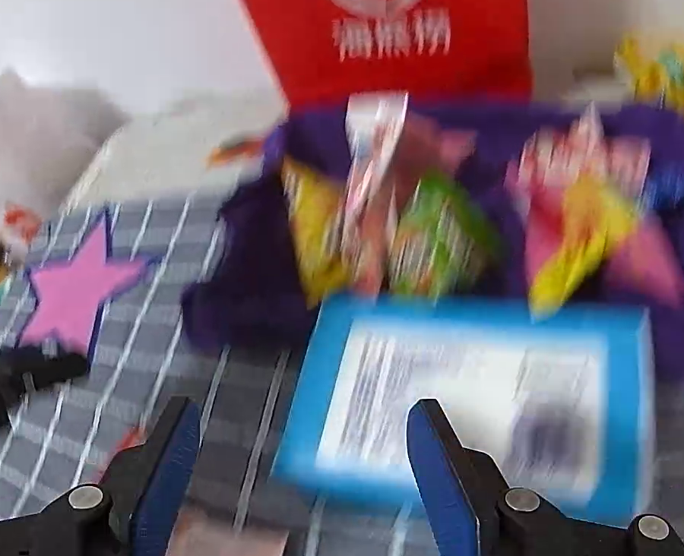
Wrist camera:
The point at x=248, y=111 — depth?
A. 7.9 inches
B. 19.6 inches
C. 12.4 inches
D. 5.0 inches

B.

How far does the point at x=631, y=52 lie from the point of view of this shot?
A. 13.4 inches
B. 6.9 inches
C. 26.2 inches

A.

The point at x=631, y=52 and the point at x=310, y=121: distance?
A. 12.4 inches
B. 3.3 inches
C. 24.3 inches
D. 6.4 inches

A.

Quick check: how far is the point at x=197, y=355 from the point at x=503, y=39?
A. 13.0 inches
B. 23.3 inches

A.

Estimate how far the point at x=619, y=86 lies from the point at x=83, y=89 in the physical scene.
A. 15.2 inches
B. 26.3 inches

B.

Quick one: depth of the point at x=310, y=121?
A. 15.2 inches
B. 4.8 inches
C. 8.6 inches

A.

Camera distance of the point at x=197, y=355?
A. 11.8 inches
B. 37.2 inches
C. 17.3 inches
D. 25.4 inches

A.

